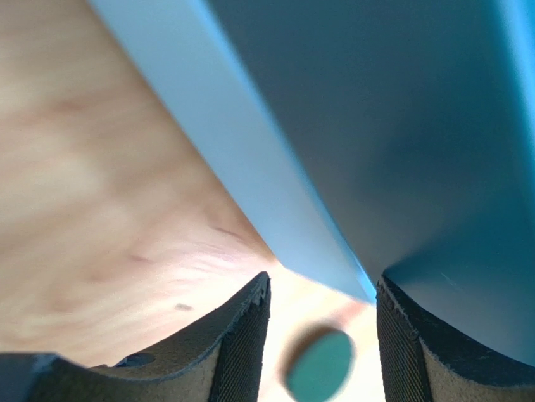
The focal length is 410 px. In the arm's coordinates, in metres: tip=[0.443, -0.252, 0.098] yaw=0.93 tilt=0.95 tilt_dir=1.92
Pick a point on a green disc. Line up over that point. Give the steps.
Green disc: at (320, 367)
Spot straight below the gripper: (227, 251)
Error right in the picture ≈ 0.062 m
Error up in the picture ≈ -0.082 m
Picture right, in the arm's axes = (cos(yaw), sin(yaw)) = (cos(0.93), sin(0.93)) = (0.598, 0.802)
Picture up, in the arm's axes = (-sin(yaw), cos(yaw)) = (-0.802, 0.598)
Move = error right × picture right + error up × picture up = 0.062 × (0.598, 0.802) + (-0.082) × (-0.802, 0.598) = (0.103, 0.001) m
New position = tip + move = (0.443, -0.252) + (0.103, 0.001) = (0.546, -0.251) m
Length of the move = √(0.103² + 0.001²) = 0.103 m
Lined up before the move (within 0.02 m)? 0.103 ≥ 0.02, so no
